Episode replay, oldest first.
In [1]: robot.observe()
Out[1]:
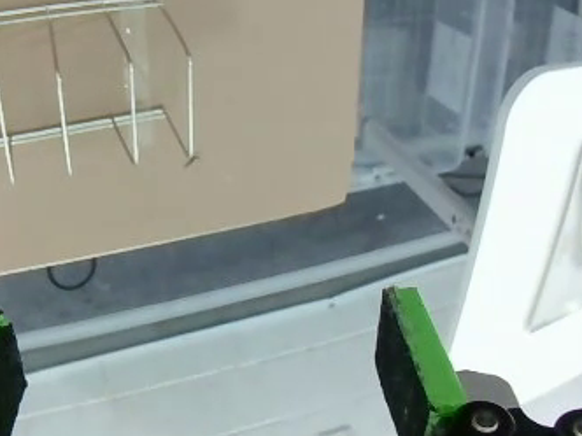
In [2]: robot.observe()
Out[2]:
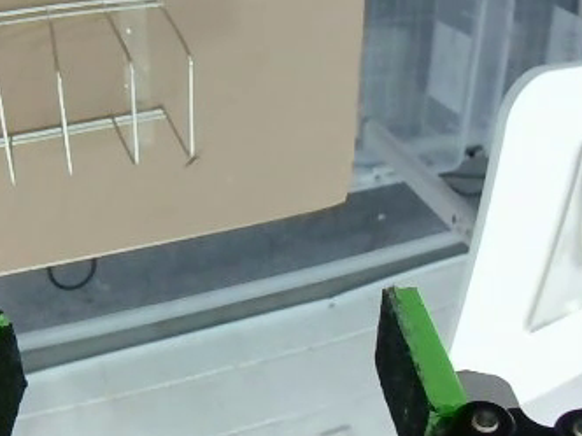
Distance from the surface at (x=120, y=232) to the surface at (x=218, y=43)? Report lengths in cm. Around 17 centimeters, point to point.
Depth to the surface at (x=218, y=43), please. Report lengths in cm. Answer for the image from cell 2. Approximately 44 centimeters.
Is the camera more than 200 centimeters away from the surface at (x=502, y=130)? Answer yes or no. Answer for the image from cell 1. No
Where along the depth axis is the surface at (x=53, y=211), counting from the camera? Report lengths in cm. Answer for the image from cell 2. Depth: 46 centimeters.
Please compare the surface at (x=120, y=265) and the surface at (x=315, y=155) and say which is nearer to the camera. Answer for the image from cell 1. The surface at (x=315, y=155).
